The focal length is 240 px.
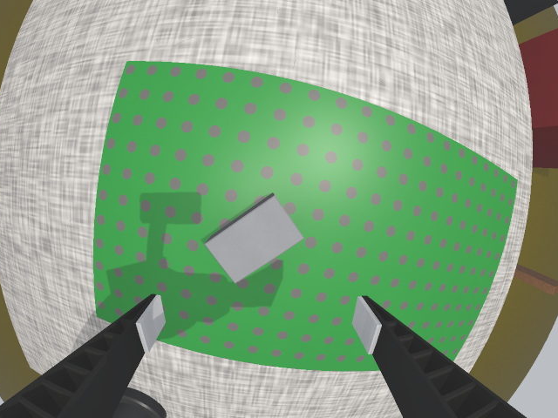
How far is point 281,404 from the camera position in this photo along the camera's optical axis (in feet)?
0.800

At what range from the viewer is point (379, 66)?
7.78 inches

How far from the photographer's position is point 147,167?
0.194 m

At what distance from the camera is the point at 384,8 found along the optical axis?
0.617 ft

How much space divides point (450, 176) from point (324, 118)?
15.4 centimetres

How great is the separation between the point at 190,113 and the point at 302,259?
0.164m

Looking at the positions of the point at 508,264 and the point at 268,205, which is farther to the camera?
the point at 508,264

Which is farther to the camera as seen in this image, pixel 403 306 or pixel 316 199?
pixel 403 306

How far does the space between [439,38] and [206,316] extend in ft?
1.355

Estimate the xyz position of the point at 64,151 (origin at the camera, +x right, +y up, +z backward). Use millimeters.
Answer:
(-229, 64, -183)

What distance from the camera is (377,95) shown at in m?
0.202

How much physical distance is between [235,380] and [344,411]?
175 millimetres

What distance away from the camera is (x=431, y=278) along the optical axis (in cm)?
23.2

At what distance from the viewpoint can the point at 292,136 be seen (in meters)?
0.201

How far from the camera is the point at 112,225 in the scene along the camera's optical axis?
198 mm

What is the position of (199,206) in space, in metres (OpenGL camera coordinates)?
(-0.069, 0.002, -0.203)

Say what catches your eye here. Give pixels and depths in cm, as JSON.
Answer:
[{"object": "box", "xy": [254, 239], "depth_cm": 18.0}]
